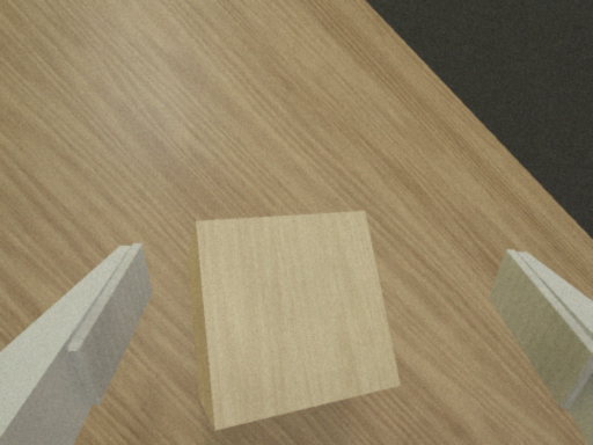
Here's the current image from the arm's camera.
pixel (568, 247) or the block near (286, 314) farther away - Pixel (568, 247).
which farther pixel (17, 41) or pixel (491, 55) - Pixel (491, 55).
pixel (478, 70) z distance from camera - 55.6 cm.
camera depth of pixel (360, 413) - 16.6 cm.
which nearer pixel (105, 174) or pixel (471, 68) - Pixel (105, 174).
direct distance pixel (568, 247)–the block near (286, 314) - 20.7 cm.
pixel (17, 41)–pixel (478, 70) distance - 56.7 cm.
